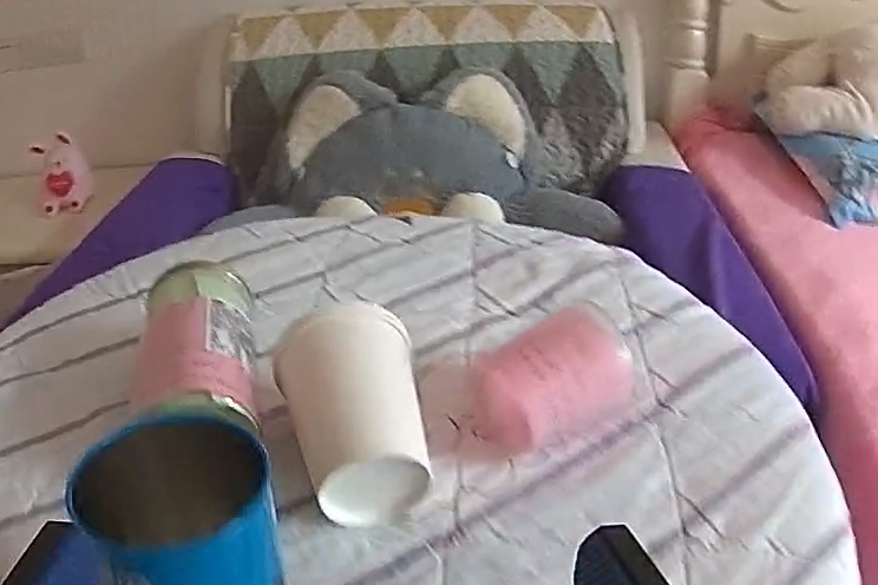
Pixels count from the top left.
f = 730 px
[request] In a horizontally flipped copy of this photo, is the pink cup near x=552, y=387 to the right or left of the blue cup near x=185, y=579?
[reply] left
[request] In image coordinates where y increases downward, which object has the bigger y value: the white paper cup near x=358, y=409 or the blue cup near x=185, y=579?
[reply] the blue cup
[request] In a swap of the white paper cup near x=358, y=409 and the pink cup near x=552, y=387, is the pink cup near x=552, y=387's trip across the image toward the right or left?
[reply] left
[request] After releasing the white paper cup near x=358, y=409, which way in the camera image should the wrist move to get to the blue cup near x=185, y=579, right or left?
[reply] left
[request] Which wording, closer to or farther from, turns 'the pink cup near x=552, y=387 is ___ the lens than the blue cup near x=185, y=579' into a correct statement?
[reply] farther from
